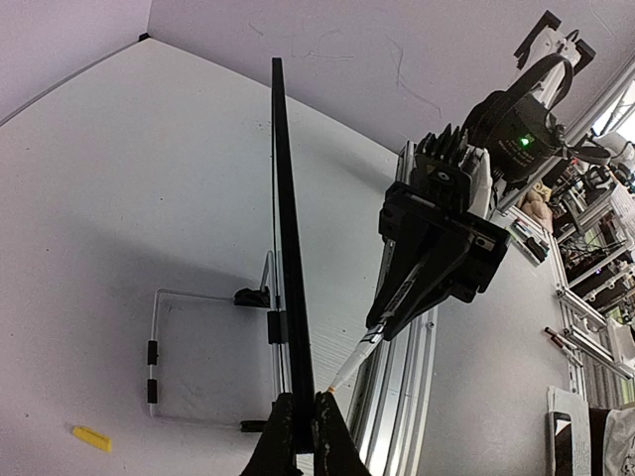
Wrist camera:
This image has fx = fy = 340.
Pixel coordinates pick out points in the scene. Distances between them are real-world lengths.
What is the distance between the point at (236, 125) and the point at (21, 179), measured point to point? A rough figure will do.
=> Approx. 40 centimetres
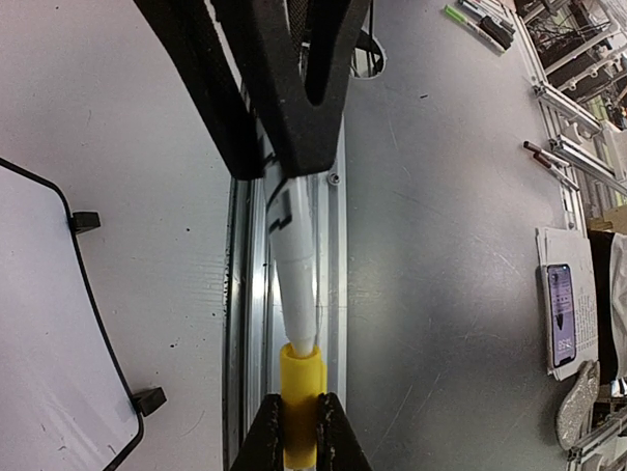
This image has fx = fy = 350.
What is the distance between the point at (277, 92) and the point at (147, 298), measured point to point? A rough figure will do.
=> Approx. 26 centimetres
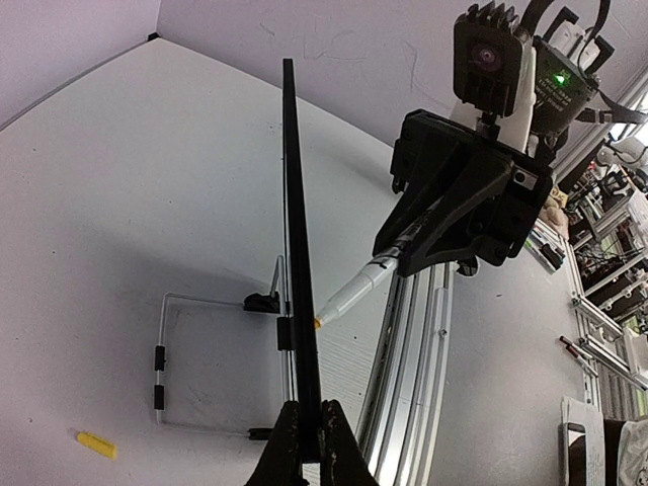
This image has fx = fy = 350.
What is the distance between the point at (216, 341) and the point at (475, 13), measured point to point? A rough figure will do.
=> Approx. 38 centimetres
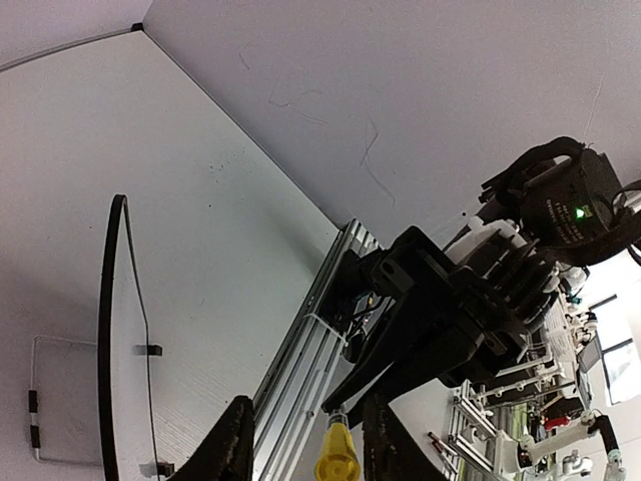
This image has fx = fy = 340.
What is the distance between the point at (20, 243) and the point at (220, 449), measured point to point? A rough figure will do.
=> Approx. 45 centimetres
